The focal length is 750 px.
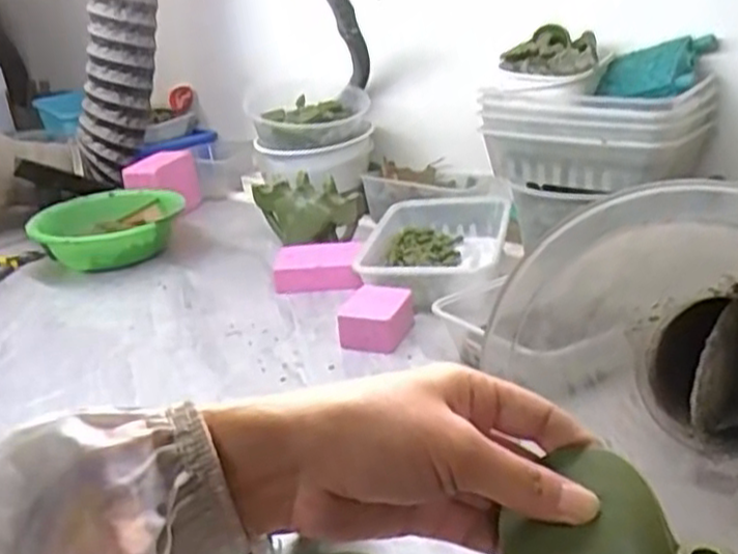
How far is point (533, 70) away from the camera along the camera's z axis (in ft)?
2.586

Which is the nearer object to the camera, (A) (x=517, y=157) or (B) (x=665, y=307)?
(B) (x=665, y=307)

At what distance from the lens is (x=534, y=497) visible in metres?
0.292

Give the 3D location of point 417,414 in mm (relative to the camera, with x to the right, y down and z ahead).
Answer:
(18, 51, 278)

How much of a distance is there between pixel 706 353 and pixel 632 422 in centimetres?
7.2

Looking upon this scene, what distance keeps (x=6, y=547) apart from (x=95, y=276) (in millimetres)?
773

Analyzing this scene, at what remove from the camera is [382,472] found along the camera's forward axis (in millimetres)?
275

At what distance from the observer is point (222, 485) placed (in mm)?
262

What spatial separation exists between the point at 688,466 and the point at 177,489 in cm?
34.7

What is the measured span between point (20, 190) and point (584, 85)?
2.695 ft

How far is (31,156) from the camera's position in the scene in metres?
1.102

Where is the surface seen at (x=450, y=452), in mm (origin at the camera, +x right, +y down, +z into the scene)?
(30, 64, 277)

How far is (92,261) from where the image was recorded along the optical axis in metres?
0.946

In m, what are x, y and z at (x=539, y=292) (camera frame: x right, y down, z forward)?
(0.098, 0.009, 0.439)

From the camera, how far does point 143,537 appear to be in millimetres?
238

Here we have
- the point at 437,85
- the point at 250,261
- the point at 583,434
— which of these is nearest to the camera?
the point at 583,434

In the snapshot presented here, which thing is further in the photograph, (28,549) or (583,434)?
(583,434)

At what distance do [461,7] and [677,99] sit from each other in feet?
1.764

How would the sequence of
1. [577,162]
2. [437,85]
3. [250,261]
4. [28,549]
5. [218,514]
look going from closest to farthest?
[28,549]
[218,514]
[577,162]
[250,261]
[437,85]

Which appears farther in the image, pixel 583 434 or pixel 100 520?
pixel 583 434

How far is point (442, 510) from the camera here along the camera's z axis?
322mm

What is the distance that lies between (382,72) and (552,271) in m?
0.682

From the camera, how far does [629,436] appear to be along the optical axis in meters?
0.498
